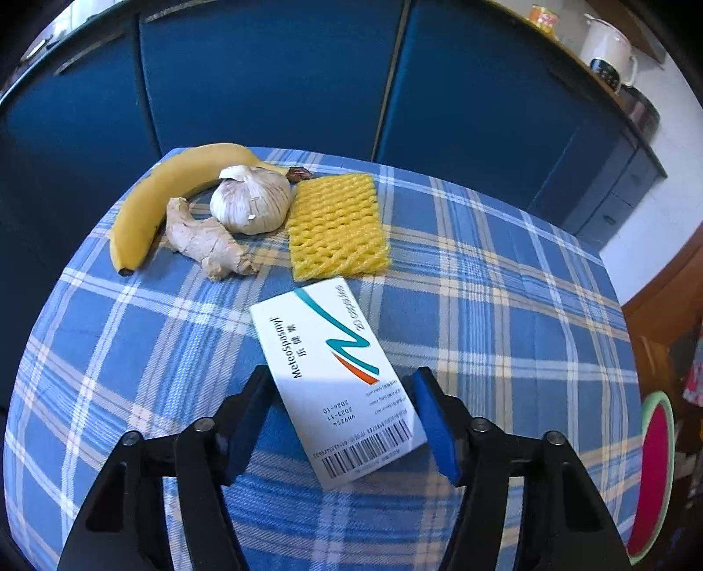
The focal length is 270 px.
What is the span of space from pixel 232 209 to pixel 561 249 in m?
0.303

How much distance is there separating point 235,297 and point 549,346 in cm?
20.8

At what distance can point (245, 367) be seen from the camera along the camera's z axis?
0.409 ft

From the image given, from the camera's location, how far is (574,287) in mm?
187

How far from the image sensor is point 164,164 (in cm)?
15.7

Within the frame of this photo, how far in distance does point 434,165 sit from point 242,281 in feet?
1.526

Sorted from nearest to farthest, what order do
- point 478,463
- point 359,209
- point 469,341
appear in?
point 478,463 < point 469,341 < point 359,209

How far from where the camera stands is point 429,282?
0.536 feet

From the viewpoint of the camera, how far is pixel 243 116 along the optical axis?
1.066ft

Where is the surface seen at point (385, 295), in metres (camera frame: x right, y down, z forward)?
(0.023, -0.003, 0.156)

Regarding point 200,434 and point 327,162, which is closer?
point 200,434

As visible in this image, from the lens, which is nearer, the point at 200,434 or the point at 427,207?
the point at 200,434

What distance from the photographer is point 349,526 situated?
0.295 ft

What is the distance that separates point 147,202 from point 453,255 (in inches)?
8.66

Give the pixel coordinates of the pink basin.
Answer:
(655, 475)

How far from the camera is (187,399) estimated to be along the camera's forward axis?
11.1cm

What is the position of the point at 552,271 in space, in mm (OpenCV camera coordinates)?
(187, -26, 192)

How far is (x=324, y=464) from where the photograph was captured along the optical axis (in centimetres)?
9.0
